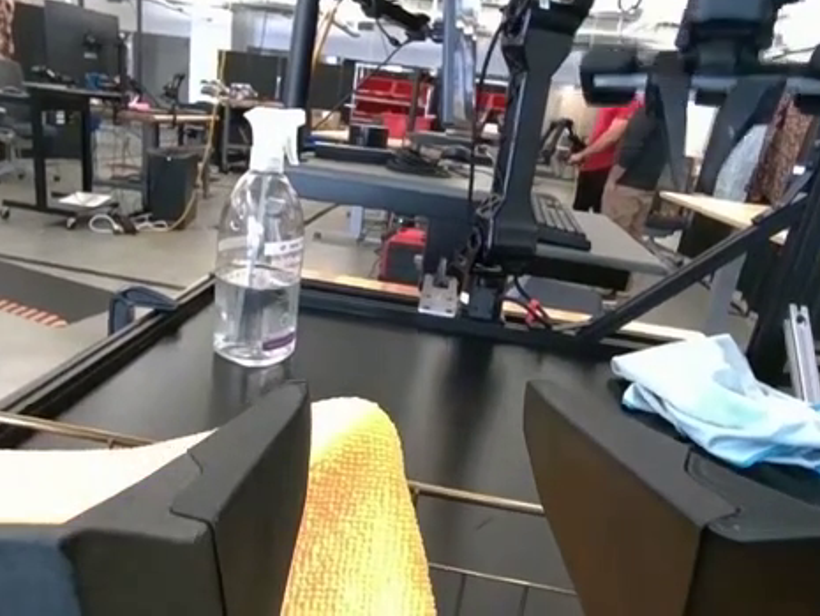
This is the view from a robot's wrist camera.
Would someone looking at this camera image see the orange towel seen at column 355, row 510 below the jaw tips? Yes.
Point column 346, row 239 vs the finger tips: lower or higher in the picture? Higher.
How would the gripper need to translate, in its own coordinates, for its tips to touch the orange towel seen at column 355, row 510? Left 1.3 cm, down 4.0 cm, forward 1.7 cm.
